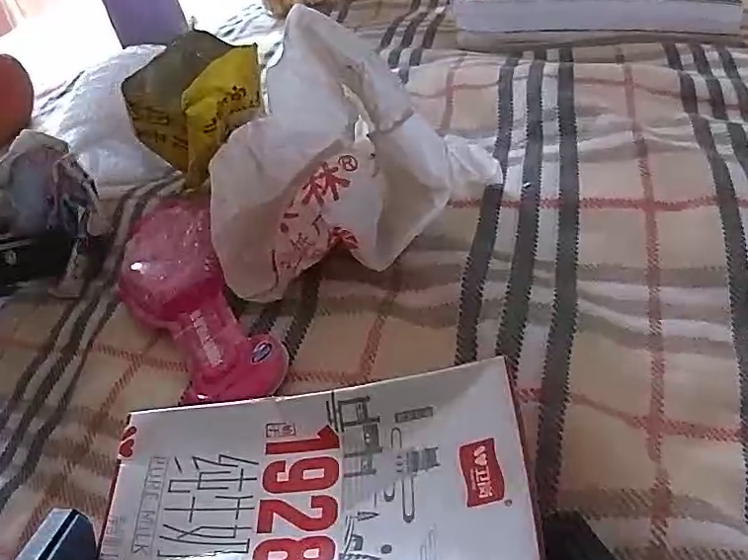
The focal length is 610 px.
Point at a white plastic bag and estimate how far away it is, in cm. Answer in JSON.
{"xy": [339, 165], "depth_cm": 16.7}
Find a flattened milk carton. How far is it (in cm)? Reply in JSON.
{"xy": [329, 520], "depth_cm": 10.5}
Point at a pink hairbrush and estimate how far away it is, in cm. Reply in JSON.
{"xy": [191, 303], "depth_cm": 19.1}
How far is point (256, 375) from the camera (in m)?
0.167
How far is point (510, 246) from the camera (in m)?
0.174
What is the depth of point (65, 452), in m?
0.177
